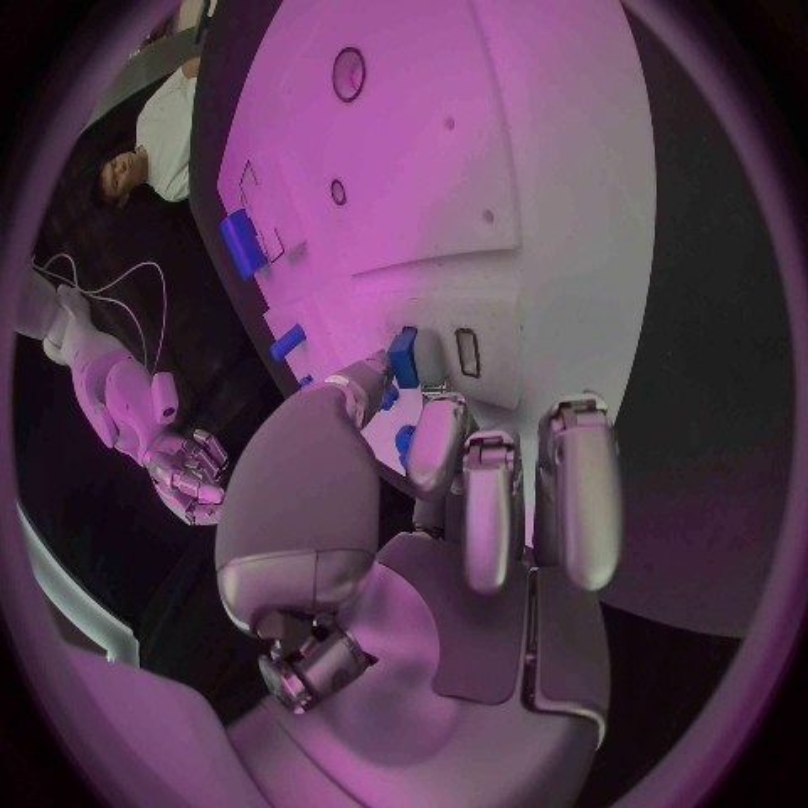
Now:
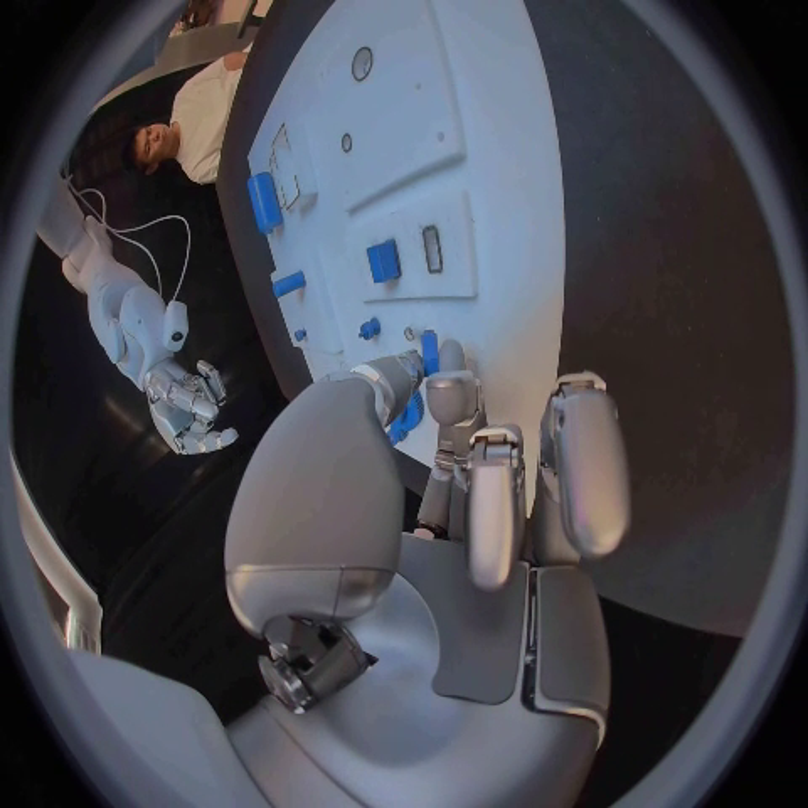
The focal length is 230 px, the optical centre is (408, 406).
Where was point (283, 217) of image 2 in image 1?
[269, 265]
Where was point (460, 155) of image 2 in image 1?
[514, 248]
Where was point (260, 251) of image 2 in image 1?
[248, 289]
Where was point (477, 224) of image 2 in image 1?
[526, 334]
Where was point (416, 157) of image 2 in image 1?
[448, 236]
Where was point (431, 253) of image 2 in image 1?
[466, 355]
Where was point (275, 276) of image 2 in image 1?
[271, 322]
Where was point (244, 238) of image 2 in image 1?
[229, 266]
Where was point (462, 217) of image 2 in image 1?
[510, 329]
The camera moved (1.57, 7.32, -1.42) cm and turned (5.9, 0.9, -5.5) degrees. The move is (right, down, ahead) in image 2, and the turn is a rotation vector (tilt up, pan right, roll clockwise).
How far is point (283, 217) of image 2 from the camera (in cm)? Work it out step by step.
In image 1: (269, 265)
Lens distortion: too large to triangulate
Depth by eye ~ 23.4 cm
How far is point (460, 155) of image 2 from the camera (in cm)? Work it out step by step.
In image 1: (514, 248)
Lens distortion: too large to triangulate
Depth by eye ~ 9.5 cm
